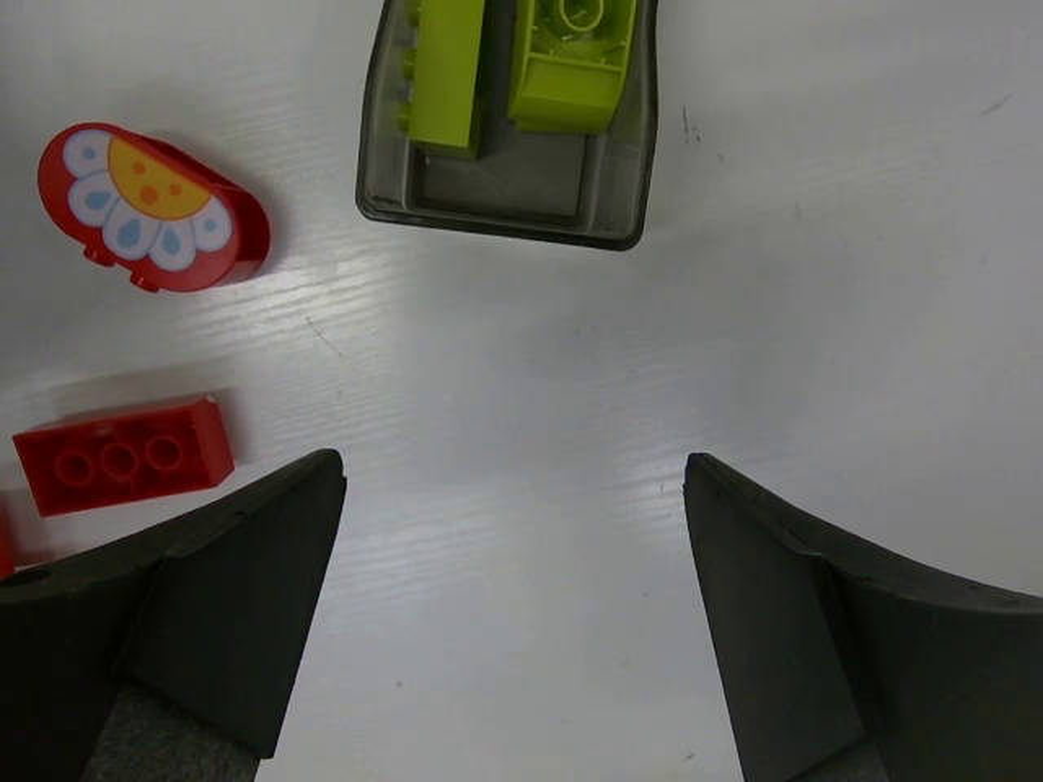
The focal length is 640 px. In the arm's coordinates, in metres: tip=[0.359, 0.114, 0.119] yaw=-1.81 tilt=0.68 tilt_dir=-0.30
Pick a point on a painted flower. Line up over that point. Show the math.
Painted flower: pixel (150, 210)
Going straight down, the gripper lands at: (509, 383)
Offset right in the picture ≈ -0.113 m
Offset up in the picture ≈ 0.062 m
Picture right, in the arm's axes = (cos(yaw), sin(yaw)) = (cos(-1.81), sin(-1.81)) = (-0.237, -0.972)
Picture up, in the arm's axes = (-sin(yaw), cos(yaw)) = (0.972, -0.237)
Move = offset right × picture right + offset up × picture up = -0.113 × (-0.237, -0.972) + 0.062 × (0.972, -0.237) = (0.087, 0.095) m
Goal = tip + move = (0.359, 0.114) + (0.087, 0.095) = (0.446, 0.209) m
Distance to move = √(0.087² + 0.095²) = 0.129 m
Lined up already (within 0.02 m)? 0.129 ≥ 0.02, so no
